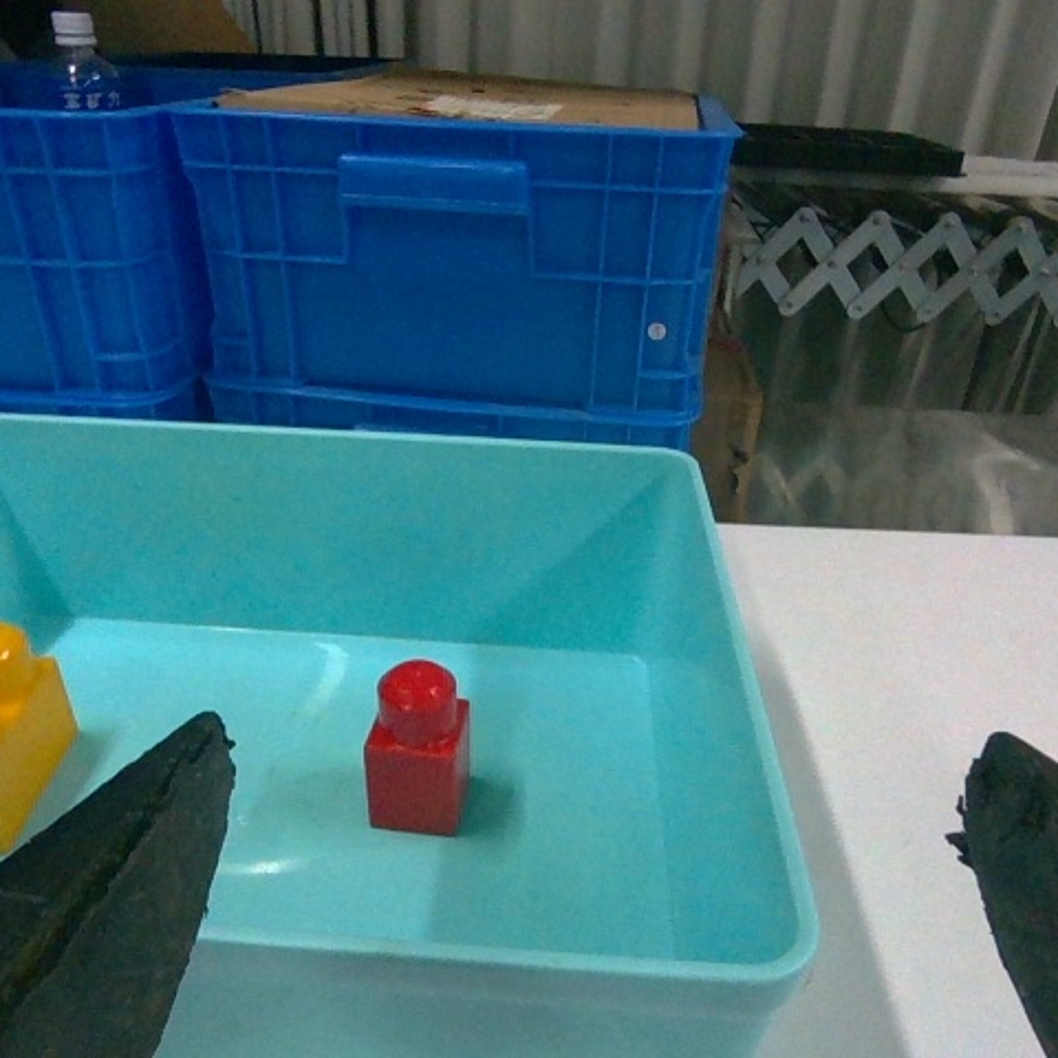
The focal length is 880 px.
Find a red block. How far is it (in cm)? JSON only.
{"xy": [419, 750], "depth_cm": 28.7}
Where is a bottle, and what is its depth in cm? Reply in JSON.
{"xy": [73, 65], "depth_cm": 73.8}
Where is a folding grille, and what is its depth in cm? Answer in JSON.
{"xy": [948, 276], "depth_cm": 126.3}
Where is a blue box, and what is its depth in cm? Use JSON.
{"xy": [746, 728], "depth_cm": 22.1}
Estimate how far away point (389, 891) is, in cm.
28.5
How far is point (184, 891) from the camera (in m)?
0.087
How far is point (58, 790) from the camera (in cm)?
31.6
